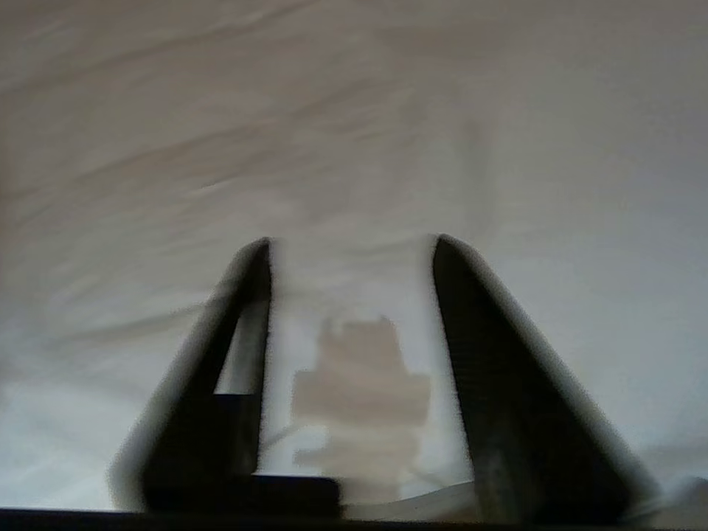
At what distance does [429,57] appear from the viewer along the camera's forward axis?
0.63 m

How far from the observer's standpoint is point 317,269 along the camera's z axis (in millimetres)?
522

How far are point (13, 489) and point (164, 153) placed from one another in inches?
18.02

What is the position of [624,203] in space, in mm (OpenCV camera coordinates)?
(255, -58, 477)

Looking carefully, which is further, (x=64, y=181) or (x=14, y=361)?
(x=64, y=181)

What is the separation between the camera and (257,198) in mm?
587

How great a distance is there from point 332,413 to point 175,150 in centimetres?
43.7

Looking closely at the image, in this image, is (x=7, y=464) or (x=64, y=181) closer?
(x=7, y=464)

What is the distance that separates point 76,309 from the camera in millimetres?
514

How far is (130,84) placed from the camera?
2.579 feet

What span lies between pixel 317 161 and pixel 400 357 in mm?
276

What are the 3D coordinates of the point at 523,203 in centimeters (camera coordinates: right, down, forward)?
(16.9, -6.3, 49.9)

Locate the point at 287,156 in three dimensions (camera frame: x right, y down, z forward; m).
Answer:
(-0.090, -0.145, 0.637)

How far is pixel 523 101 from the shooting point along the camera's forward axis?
537 millimetres

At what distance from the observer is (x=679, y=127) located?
1.641ft

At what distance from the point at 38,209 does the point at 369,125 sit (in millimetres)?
468

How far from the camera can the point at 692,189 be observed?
471mm

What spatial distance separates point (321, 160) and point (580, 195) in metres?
0.30

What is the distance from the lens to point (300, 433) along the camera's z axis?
0.48 meters

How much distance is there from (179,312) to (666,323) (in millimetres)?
469
